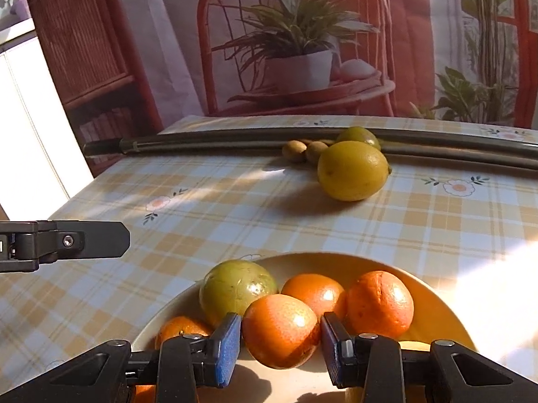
<question>A gripper sweeps horizontally across the image from the left edge to the right edge. Which does it pass first, the lemon located at (x=352, y=170) or the green-yellow fruit located at (x=233, y=284)?</question>
<answer>the green-yellow fruit</answer>
<question>After turning the printed photo 360 degrees, which side of the small orange located at (x=324, y=294) is the green-yellow fruit located at (x=233, y=284) on, right or left?</question>
<answer>left</answer>
<question>In a depth map where nearer surfaces are rendered brighter, which of the lemon located at (x=352, y=170) or the small orange located at (x=324, y=294) would appear brighter?</question>
<answer>the small orange</answer>
<question>If pixels are streamed from the bottom row upward, does the small orange located at (x=324, y=294) arrive after the lemon located at (x=352, y=170)?</question>
<answer>no</answer>
<question>Would it be accurate to say the lemon located at (x=352, y=170) is farther from the camera than the small orange located at (x=324, y=294)?</question>
<answer>yes</answer>
